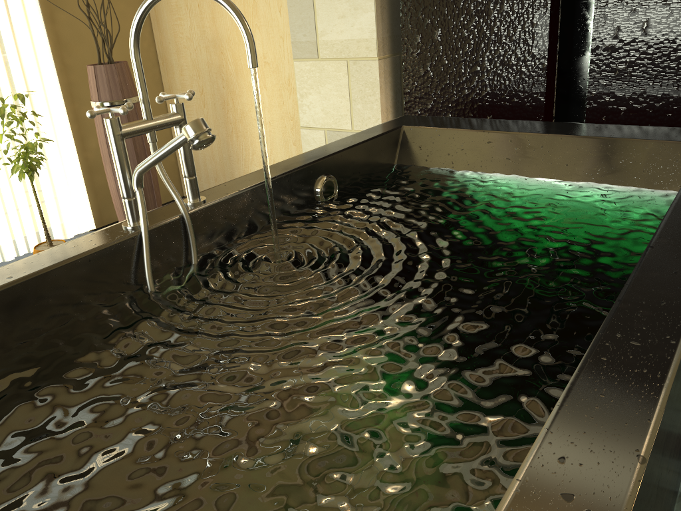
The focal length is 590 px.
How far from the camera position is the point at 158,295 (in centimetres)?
119

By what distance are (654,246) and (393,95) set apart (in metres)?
1.78

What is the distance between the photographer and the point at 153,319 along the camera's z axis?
1084 mm

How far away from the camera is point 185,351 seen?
0.97 meters

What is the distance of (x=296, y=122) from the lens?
324cm

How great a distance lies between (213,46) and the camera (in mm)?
3410

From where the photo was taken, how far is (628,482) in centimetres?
51

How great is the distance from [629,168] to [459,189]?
0.45 metres

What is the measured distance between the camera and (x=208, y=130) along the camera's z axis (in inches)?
43.1

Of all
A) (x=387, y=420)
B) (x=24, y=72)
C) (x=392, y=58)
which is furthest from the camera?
(x=24, y=72)

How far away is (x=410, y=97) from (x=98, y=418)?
1921 millimetres

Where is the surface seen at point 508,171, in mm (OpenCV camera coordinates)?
(502, -223, 1762)

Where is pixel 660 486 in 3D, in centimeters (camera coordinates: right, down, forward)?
(41, 30, 75)

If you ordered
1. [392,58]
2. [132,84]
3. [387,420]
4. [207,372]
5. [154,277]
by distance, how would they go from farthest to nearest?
[132,84]
[392,58]
[154,277]
[207,372]
[387,420]

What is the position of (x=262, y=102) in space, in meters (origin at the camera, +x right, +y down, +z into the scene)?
(-0.44, -0.81, 3.34)

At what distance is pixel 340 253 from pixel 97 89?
1.91 meters

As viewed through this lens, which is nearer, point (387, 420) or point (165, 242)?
point (387, 420)

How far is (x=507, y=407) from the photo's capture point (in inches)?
30.8

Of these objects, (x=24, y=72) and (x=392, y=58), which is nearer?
(x=392, y=58)

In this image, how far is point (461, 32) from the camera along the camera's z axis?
86.9 inches

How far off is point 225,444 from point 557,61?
1.88 meters

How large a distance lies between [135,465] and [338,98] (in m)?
2.12

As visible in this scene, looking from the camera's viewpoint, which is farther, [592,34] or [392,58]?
[392,58]
